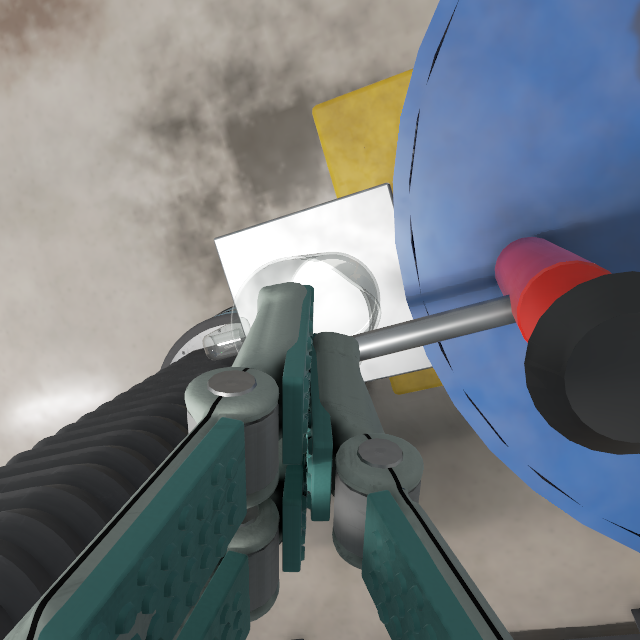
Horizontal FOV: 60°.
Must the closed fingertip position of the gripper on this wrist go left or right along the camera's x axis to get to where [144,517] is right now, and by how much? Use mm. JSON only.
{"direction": "left", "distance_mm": 17}

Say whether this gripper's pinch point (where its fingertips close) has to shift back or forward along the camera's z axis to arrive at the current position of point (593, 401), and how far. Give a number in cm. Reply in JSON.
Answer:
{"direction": "forward", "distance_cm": 3.6}

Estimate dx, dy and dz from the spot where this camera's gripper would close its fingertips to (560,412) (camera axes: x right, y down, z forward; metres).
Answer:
(0.078, 0.012, 0.044)

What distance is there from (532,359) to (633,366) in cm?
2.8

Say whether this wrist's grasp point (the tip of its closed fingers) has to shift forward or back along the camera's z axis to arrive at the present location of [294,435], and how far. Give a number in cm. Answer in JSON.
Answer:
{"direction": "back", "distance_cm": 3.4}

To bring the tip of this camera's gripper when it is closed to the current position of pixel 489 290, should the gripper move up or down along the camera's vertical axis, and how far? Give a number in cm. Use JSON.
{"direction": "up", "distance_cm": 4.0}

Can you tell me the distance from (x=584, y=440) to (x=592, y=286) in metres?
0.05

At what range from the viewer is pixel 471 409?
1.444 feet

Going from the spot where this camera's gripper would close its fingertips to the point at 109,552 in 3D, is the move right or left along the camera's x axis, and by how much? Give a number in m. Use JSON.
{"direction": "left", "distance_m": 0.019}

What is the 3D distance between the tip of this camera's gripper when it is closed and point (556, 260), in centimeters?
17.8

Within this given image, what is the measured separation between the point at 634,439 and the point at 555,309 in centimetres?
4.5

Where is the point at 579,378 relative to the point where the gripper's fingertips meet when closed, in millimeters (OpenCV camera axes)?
(80, 0, 35)

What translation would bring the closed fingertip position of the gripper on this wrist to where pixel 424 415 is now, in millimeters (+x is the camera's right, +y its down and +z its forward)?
(282, 238, 1363)

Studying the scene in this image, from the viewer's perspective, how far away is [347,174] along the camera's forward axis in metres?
1.29

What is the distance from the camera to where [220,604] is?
3.27 inches

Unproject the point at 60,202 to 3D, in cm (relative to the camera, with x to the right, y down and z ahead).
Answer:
(-75.0, -33.9, 161.4)

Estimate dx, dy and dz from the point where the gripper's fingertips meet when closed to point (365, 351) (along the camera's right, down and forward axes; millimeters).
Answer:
(28, 0, 180)

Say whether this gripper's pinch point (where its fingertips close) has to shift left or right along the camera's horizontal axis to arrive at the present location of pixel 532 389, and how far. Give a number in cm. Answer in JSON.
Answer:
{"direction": "right", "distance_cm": 7.2}

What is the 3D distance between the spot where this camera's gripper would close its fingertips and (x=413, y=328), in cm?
18.3

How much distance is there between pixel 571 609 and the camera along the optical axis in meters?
1.51
